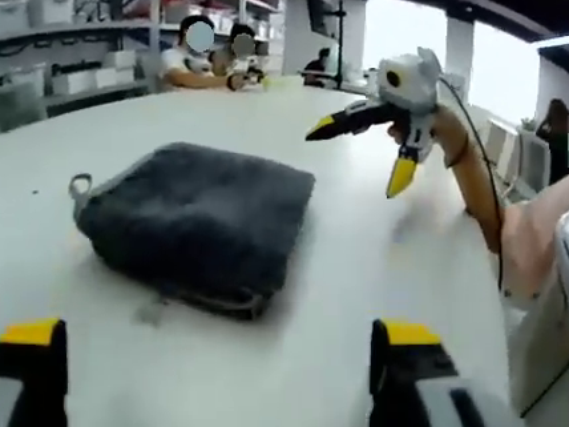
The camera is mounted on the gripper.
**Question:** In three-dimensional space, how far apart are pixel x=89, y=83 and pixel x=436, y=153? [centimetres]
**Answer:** Straight line: 230cm.

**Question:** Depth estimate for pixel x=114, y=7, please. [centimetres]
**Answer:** About 190cm.

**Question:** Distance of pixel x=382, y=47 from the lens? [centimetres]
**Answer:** About 459cm.

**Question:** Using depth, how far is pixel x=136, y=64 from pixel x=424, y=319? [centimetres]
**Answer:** 268cm or so.

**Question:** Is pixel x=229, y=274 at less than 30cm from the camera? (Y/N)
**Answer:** Y

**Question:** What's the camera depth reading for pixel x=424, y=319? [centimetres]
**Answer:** Close to 21cm.

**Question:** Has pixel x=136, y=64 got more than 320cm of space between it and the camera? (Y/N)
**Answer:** N

